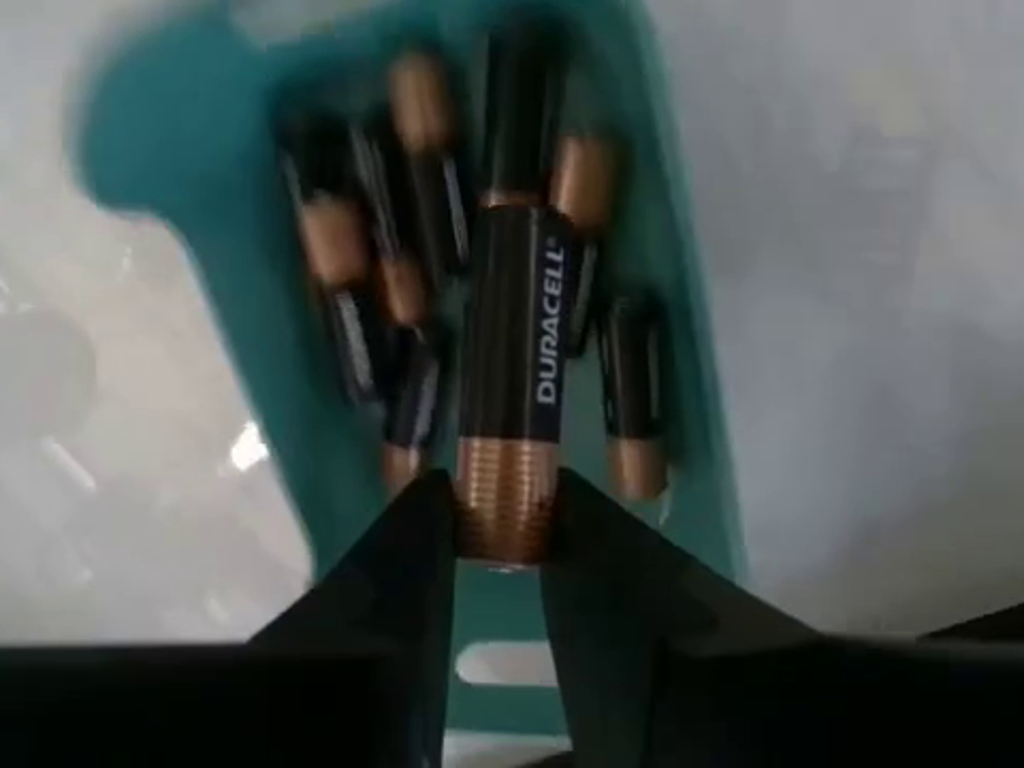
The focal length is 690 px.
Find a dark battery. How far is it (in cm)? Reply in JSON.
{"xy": [630, 323], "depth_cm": 15.6}
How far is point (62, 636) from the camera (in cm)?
30.7
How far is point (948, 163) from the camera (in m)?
0.134
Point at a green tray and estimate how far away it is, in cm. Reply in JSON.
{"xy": [193, 77], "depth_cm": 13.2}
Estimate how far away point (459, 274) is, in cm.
15.9
